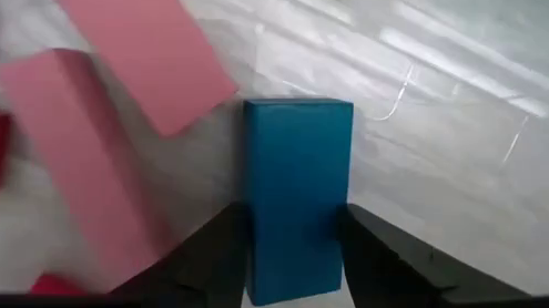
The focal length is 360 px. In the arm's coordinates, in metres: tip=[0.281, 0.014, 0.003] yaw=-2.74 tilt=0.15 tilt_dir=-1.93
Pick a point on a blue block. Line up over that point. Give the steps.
Blue block: at (298, 129)
Spot straight below the gripper: (298, 217)
Offset right in the image ≈ -0.002 m
Offset up in the image ≈ 0.028 m
Image right, in the arm's axes = (cos(yaw), sin(yaw)) = (cos(-2.74), sin(-2.74)) = (-0.920, -0.391)
Image up, in the arm's axes = (-sin(yaw), cos(yaw)) = (0.391, -0.920)
Move = offset right · image right + offset up · image up = -0.002 · (-0.920, -0.391) + 0.028 · (0.391, -0.920) = (0.013, -0.025) m
Target = tip + move = (0.281, 0.014) + (0.013, -0.025) = (0.294, -0.011) m
Length of the move = √(0.013² + (-0.025)²) = 0.028 m
Already lined up (within 0.02 m)? 0.028 ≥ 0.02, so no
